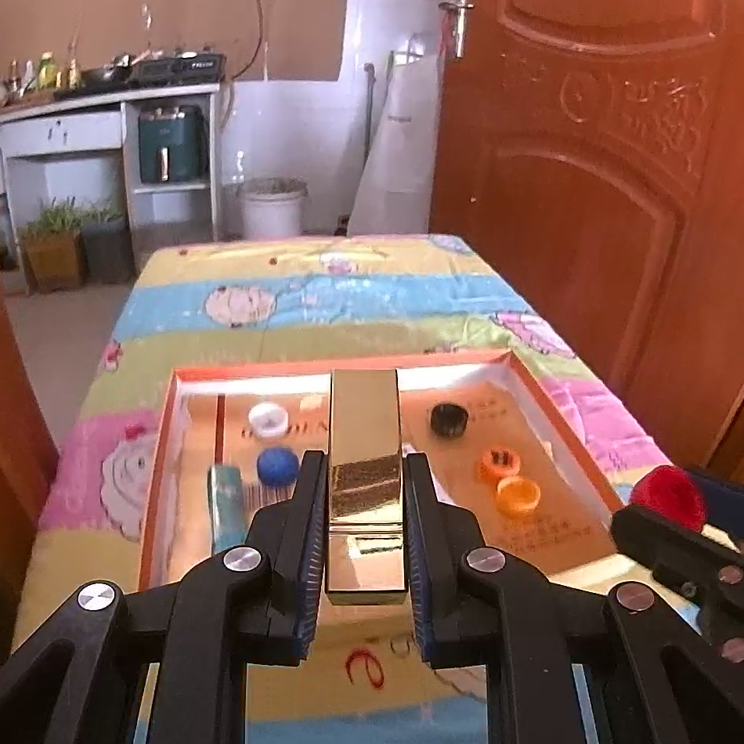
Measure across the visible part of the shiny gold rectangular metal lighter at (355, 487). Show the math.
True size: about 1.7 cm
Edges: (329, 488), (401, 486)
Size in pixels = sqrt((401 - 329)^2 + (488 - 486)^2) = 72 px
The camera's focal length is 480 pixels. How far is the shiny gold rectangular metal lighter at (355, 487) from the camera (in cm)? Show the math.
Depth = focal length * true size / size in pixels = 480 * 1.7 / 72 = 11.3 cm
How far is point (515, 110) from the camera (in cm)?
83.7
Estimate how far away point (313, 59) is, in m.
1.869
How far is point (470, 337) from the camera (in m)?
0.510
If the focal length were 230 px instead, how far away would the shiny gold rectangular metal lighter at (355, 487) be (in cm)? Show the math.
Depth = focal length * true size / size in pixels = 230 * 1.7 / 72 = 5.4 cm
